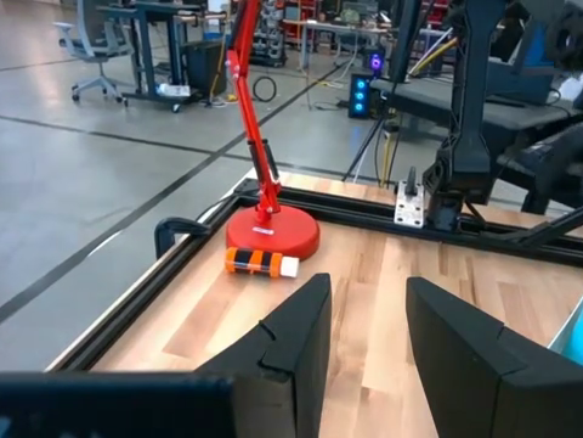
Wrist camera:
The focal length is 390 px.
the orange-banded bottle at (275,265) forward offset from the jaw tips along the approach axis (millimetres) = 388
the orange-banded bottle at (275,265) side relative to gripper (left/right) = left
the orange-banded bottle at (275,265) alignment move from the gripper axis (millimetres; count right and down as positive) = (-92, 183)
